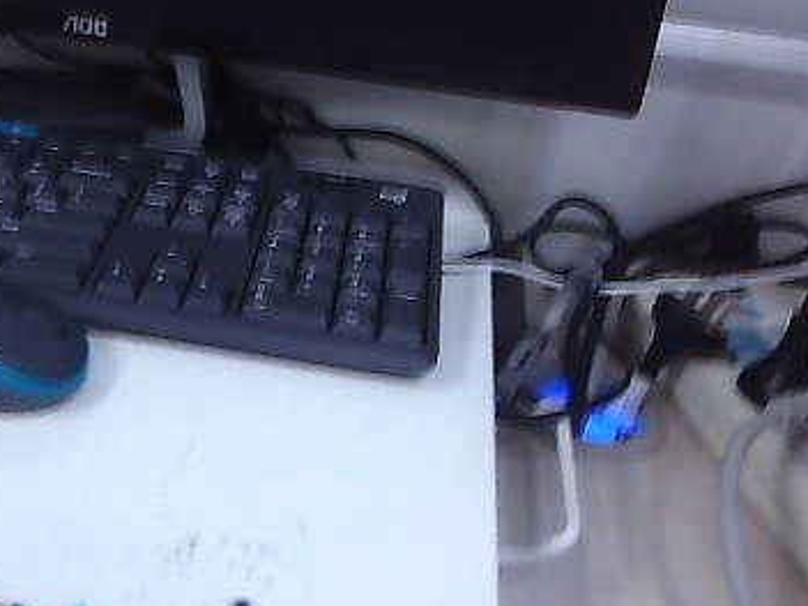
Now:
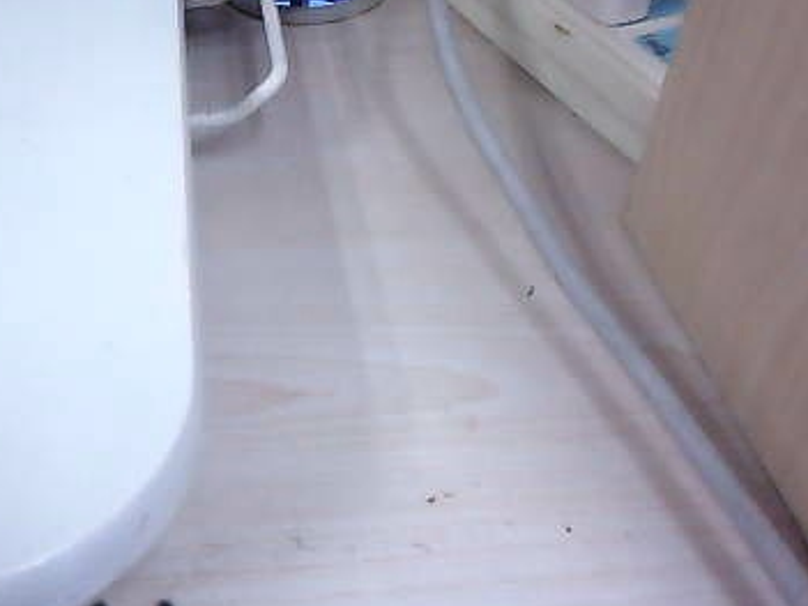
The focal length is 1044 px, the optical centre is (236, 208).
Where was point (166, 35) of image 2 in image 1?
[482, 484]
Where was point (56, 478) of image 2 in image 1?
out of view
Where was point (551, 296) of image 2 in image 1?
out of view
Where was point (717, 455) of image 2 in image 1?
out of view
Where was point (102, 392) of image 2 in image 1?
out of view
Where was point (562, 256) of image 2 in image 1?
out of view
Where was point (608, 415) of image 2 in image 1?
out of view
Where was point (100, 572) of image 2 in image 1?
out of view
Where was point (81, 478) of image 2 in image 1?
out of view
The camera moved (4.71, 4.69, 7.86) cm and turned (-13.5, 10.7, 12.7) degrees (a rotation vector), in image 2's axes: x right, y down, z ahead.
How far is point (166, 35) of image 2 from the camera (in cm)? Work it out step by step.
Match in image 1: (482, 484)
Lens distortion: small
Corrected for the turn = (482, 484) rotated by (13.5, -10.7, -12.7) degrees = (304, 193)
Parallax in y = 193 - 35 = 158 px
Pixels from centre = 193 - 208 = -15 px
Depth = (focal length × move down - pixels from centre × move ahead) / parallax = (1044 × 4.69 - (-15) × 7.86) / 158 = (4896.36 - (-117.9)) / 158 = 5014.26 / 158 = 31.7 cm
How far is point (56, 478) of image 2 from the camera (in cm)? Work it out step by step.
Match in image 1: out of view, so can't triangulate
Depth by eye ≈ 19.4 cm
